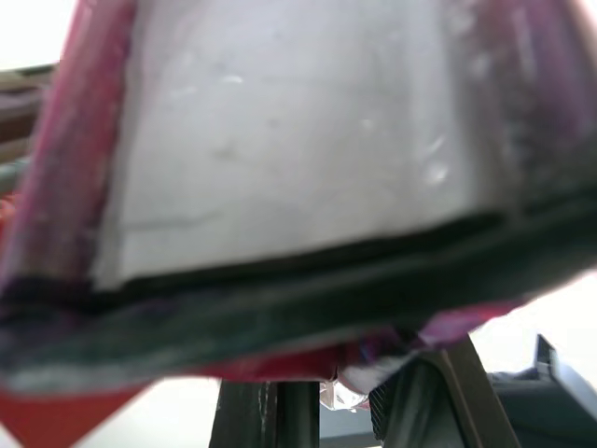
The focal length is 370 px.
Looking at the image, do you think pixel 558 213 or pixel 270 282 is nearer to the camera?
pixel 270 282

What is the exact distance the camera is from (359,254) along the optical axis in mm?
76

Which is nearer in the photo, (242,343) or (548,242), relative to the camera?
(242,343)

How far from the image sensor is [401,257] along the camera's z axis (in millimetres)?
74

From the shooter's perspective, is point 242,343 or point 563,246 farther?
point 563,246

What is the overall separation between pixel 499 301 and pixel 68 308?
0.095 meters

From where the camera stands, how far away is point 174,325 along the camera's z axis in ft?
0.221

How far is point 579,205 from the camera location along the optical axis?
107 mm

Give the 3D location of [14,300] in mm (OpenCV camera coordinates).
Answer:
(-67, 18, 86)

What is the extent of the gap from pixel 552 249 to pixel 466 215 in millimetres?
23

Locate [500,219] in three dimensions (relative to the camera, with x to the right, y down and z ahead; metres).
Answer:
(0.058, -0.002, 0.105)

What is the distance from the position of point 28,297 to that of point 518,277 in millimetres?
114

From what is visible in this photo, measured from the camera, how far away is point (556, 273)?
9.1cm

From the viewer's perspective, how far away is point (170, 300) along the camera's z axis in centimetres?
7.2

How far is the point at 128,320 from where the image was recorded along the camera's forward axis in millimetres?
71

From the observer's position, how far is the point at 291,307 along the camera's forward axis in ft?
0.214

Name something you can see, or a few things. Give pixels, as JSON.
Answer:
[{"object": "book", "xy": [298, 158]}]

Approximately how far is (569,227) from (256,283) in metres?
0.090
